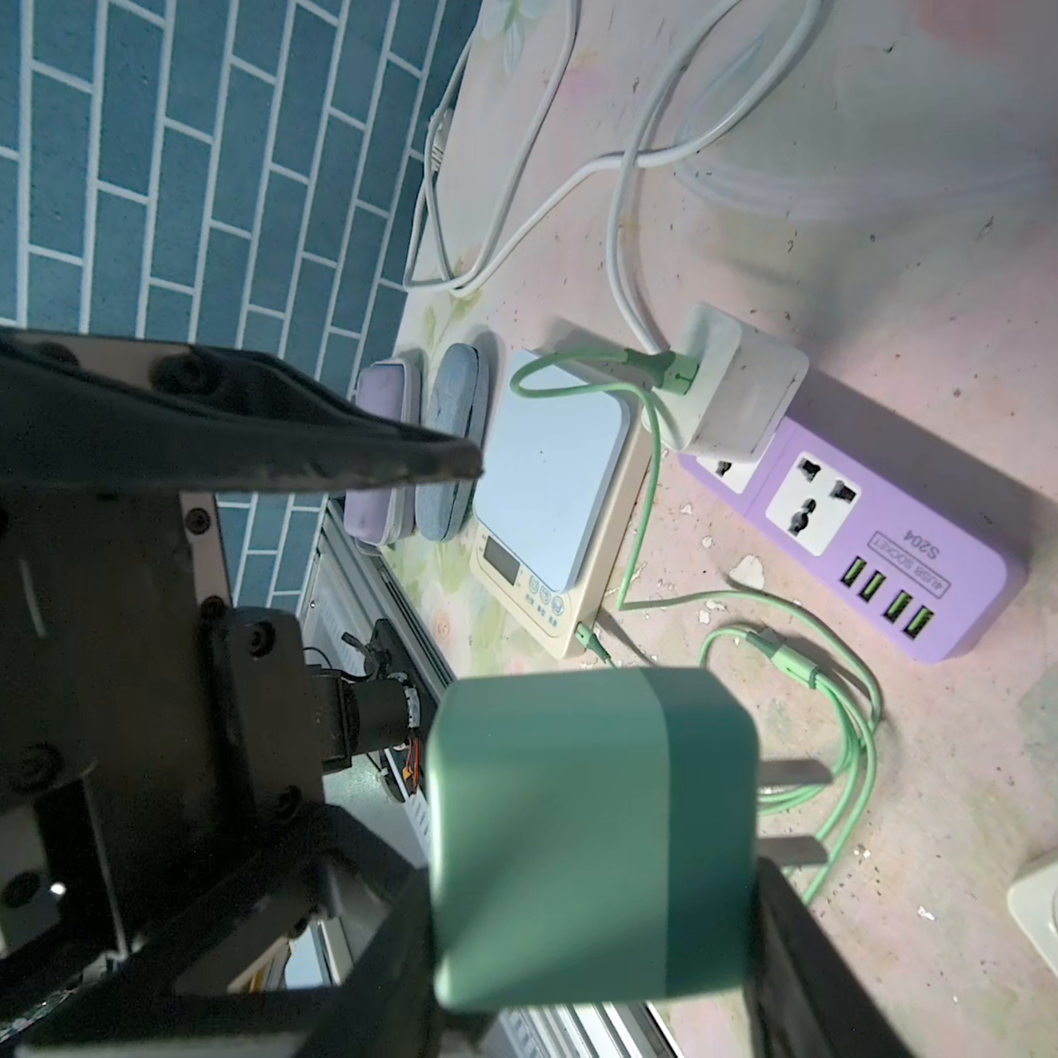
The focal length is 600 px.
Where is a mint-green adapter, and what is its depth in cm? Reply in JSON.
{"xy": [545, 901], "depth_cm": 7.6}
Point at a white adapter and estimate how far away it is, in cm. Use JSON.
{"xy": [721, 420], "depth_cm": 25.2}
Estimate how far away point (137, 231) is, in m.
0.53
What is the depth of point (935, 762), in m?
0.26
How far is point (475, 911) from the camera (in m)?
0.07
